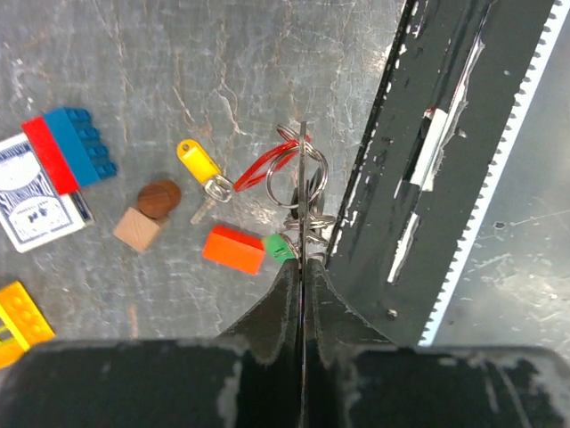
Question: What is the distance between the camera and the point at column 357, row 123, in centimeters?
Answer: 33.9 centimeters from the camera.

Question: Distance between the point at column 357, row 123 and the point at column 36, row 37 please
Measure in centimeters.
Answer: roughly 27.9 centimeters

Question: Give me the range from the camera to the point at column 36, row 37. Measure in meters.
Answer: I'd say 0.331 meters.

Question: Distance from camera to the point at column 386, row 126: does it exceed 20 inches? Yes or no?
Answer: No

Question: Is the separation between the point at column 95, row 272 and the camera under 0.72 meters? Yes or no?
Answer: Yes

